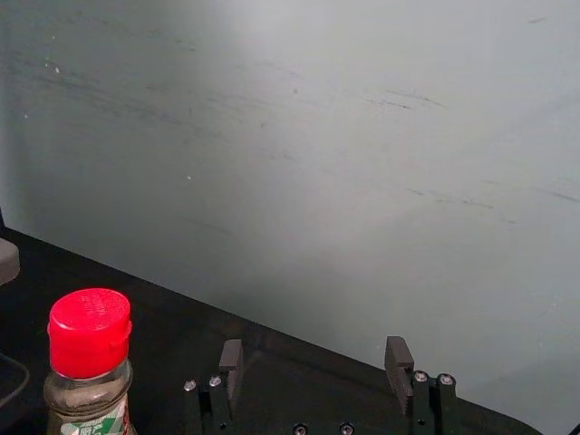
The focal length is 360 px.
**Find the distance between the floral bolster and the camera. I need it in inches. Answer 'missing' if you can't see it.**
missing

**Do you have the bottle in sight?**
yes

